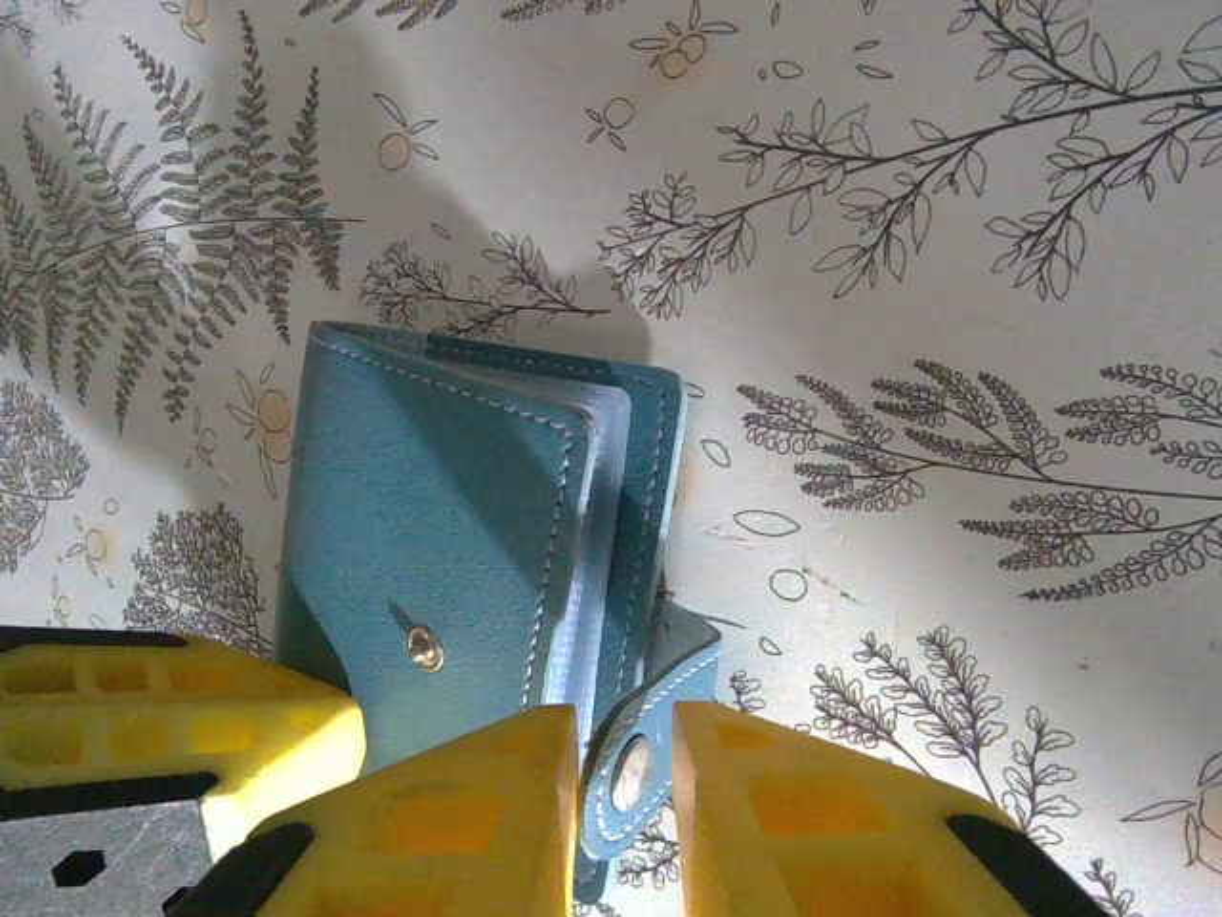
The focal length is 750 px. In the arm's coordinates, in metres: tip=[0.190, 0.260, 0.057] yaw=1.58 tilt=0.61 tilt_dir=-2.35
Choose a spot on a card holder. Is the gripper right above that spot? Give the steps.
Card holder: at (482, 488)
Where the gripper would land: (723, 659)
Gap right in the picture ≈ -0.036 m
Gap up in the picture ≈ 0.030 m
Picture right, in the arm's axes = (cos(yaw), sin(yaw)) = (cos(1.58), sin(1.58)) = (-0.009, 1.000)
Picture up, in the arm's axes = (-sin(yaw), cos(yaw)) = (-1.000, -0.009)
Move = gap right × picture right + gap up × picture up = -0.036 × (-0.009, 1.000) + 0.030 × (-1.000, -0.009) = (-0.030, -0.036) m
Target = tip + move = (0.190, 0.260) + (-0.030, -0.036) = (0.160, 0.224) m
Distance to move = √((-0.030)² + (-0.036)²) = 0.047 m
Lined up (within 0.02 m)? 0.047 ≥ 0.02, so no
